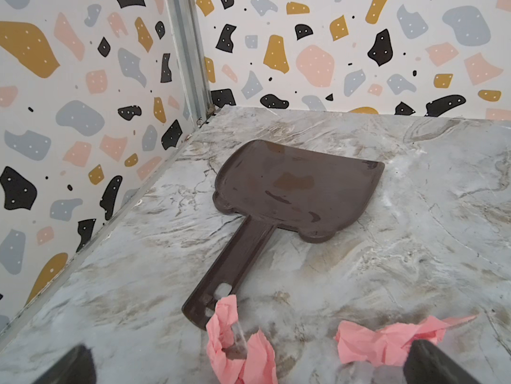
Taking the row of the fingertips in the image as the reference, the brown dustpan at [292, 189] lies above it.
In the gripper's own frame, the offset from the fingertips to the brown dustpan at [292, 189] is 4.9 cm to the right, 6.5 cm down and 23.0 cm forward.
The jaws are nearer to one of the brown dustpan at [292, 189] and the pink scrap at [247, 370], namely the pink scrap.
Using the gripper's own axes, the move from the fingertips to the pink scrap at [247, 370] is 0.1 cm to the right, 9.0 cm down and 6.2 cm forward.
